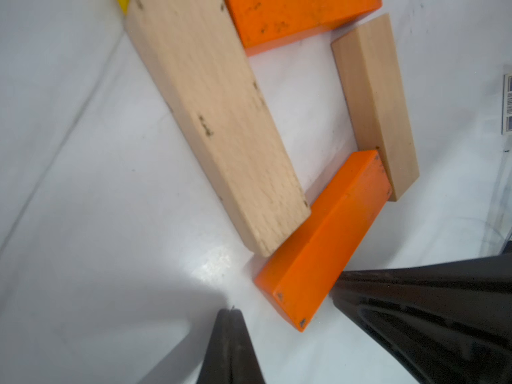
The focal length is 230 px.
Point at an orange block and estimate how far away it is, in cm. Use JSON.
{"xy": [298, 275], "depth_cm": 9.7}
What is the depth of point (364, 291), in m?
0.111
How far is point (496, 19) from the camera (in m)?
0.214
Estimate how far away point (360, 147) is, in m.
0.127
